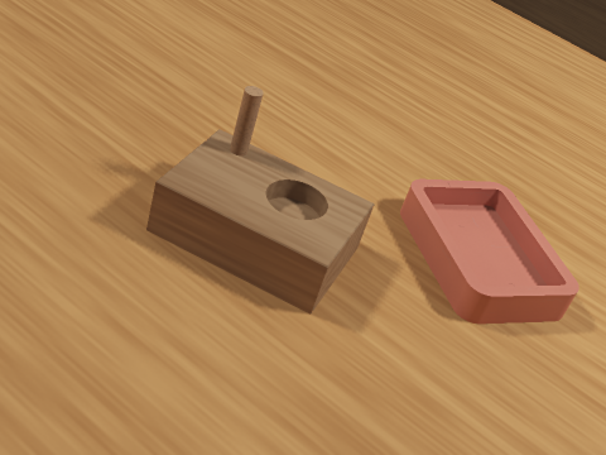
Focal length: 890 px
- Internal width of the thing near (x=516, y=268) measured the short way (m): 0.043m
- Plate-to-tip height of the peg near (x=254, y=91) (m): 0.029m
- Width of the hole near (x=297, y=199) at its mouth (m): 0.026m
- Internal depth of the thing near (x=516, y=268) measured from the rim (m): 0.010m
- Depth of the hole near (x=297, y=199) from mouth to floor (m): 0.010m
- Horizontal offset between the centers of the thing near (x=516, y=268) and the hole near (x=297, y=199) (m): 0.093m
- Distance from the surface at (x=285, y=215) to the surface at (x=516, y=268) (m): 0.114m
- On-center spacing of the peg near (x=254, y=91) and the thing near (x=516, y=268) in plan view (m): 0.117m
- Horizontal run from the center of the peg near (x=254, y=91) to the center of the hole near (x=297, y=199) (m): 0.036m
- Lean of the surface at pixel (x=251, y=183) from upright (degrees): 90 degrees
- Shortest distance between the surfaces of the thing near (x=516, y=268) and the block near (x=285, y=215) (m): 0.030m
